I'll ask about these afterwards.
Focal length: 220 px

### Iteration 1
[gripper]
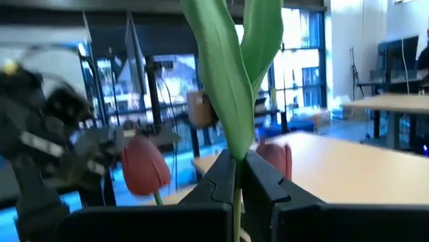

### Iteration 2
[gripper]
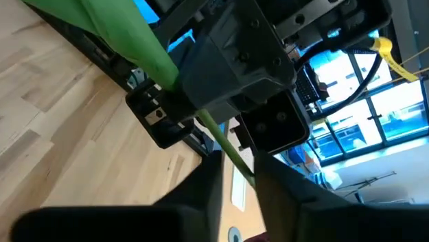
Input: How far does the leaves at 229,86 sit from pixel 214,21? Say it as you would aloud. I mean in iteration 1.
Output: Three centimetres
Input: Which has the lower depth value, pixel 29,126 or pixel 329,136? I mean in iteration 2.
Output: Pixel 29,126
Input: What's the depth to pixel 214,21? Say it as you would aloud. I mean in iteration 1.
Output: Nine centimetres
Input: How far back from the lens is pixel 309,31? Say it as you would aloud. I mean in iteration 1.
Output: Four hundred thirty-one centimetres
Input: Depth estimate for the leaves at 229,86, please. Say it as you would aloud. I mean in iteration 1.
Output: Nine centimetres
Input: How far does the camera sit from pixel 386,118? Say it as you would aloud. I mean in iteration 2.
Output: Three hundred forty-nine centimetres
